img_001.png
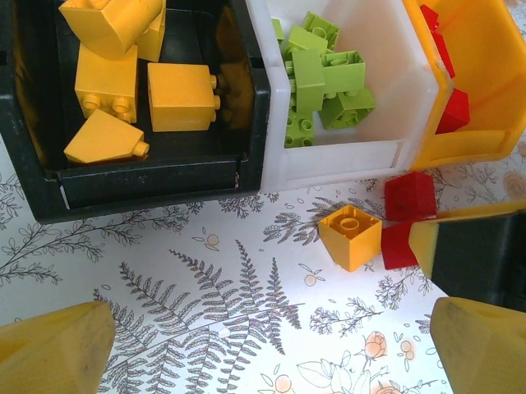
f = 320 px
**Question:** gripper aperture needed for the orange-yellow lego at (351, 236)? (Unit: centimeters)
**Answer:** 4 centimetres

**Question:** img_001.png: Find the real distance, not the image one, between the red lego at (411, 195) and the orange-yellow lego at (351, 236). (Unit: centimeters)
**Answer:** 7 centimetres

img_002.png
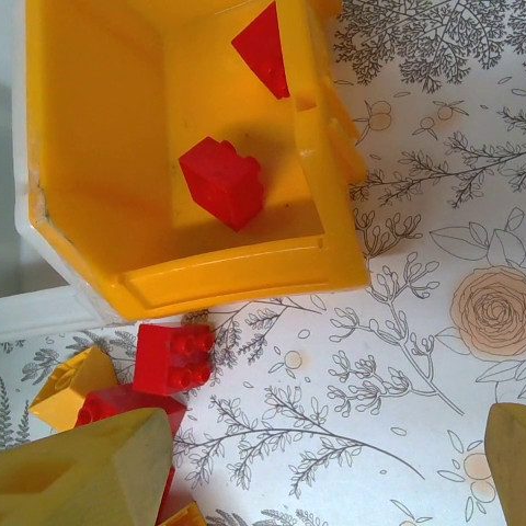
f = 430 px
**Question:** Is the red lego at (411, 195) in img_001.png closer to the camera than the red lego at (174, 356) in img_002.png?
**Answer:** No

